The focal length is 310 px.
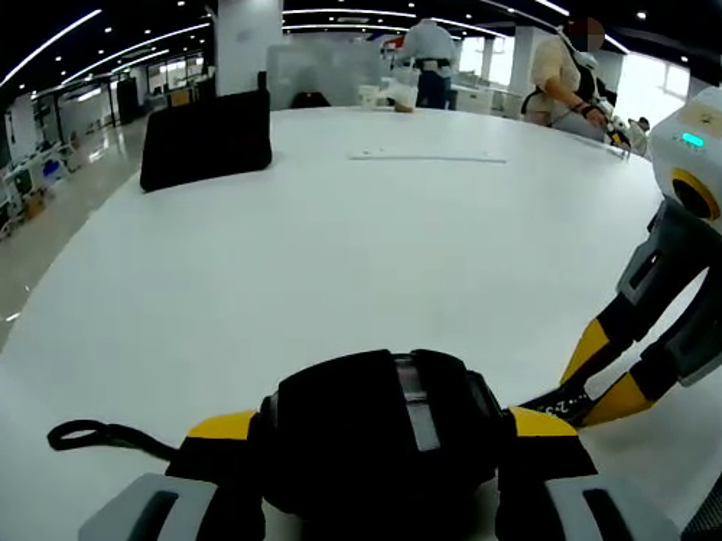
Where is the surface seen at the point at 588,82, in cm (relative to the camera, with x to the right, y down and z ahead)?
(109.9, -95.2, 98.4)

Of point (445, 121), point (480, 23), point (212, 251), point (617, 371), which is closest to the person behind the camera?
point (617, 371)

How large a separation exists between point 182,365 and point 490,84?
20.898 ft

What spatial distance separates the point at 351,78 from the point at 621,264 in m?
1.054

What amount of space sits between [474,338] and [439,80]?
2.620 m

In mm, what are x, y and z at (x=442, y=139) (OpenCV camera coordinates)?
(174, -290, 610)

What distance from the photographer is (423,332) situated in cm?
20.0

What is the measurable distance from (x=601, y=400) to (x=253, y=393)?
201 mm

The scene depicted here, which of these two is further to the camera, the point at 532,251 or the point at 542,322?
the point at 532,251

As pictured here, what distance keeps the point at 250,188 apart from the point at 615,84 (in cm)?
635.4

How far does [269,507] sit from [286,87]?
3.844 ft

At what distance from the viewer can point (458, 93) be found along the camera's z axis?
8.916 feet

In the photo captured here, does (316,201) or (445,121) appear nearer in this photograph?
(316,201)

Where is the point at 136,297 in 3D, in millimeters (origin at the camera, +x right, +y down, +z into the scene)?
(-201, 24, 218)

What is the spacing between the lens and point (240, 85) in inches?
133.30

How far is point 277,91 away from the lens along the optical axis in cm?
95.4

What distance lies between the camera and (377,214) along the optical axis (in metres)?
0.328

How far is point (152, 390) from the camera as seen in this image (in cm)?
15.3

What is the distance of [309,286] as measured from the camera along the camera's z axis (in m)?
0.235

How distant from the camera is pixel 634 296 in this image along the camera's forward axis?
122 mm

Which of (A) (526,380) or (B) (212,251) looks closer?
(A) (526,380)

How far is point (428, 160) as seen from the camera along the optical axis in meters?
0.483

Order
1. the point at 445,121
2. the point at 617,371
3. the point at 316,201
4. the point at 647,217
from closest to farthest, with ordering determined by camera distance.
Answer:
1. the point at 617,371
2. the point at 316,201
3. the point at 647,217
4. the point at 445,121
